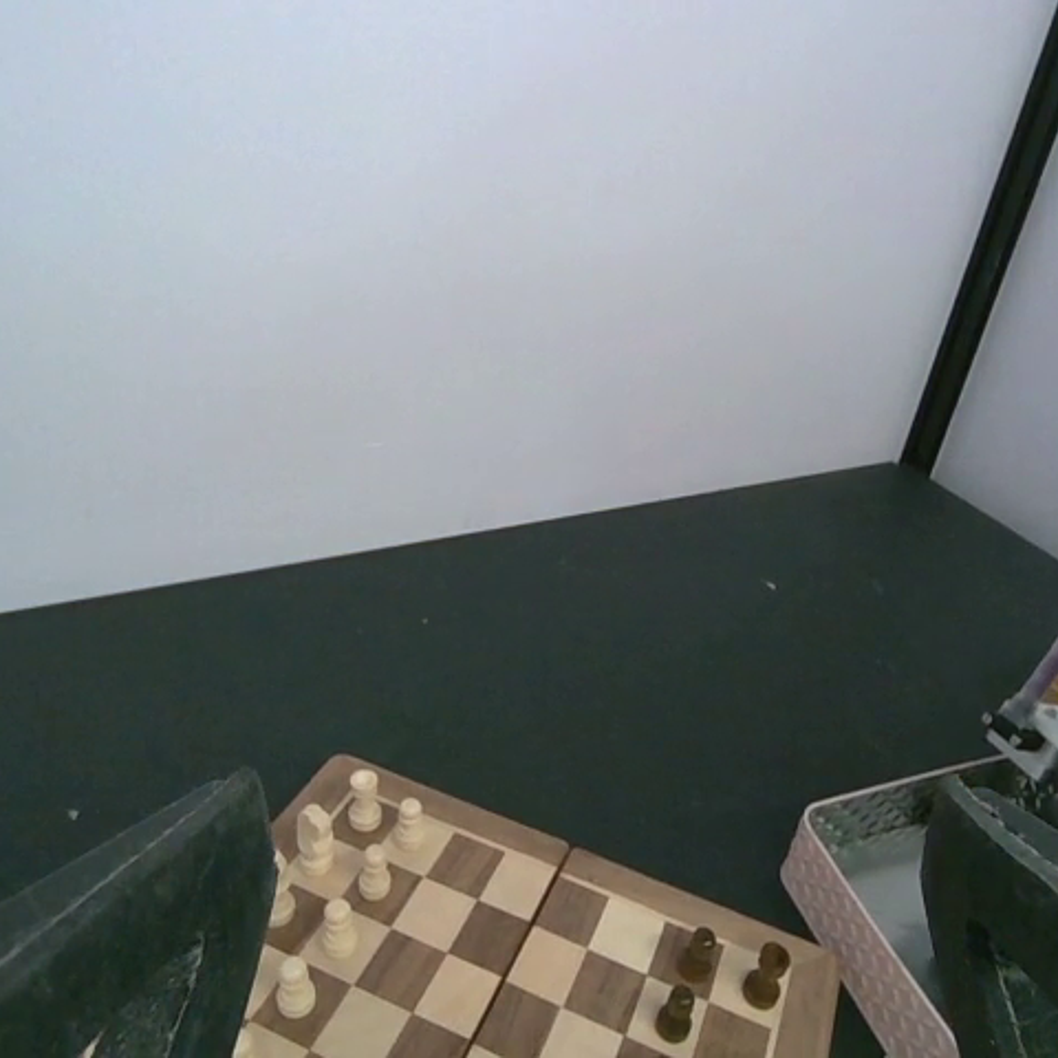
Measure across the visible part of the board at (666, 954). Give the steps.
Physical size ≈ 14.9 cm
Opposite edges: (521, 954), (827, 954)
Apparent size = 827 − 521 = 306 px
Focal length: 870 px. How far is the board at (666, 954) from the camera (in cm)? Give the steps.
Depth = focal length × physical size ÷ apparent size = 870 × 14.9 ÷ 306 = 42.4 cm
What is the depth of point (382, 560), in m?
0.694
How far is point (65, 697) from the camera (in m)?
0.530
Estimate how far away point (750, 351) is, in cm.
81.7
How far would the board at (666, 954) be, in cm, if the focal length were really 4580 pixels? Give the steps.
Depth = focal length × physical size ÷ apparent size = 4580 × 14.9 ÷ 306 = 223.0 cm
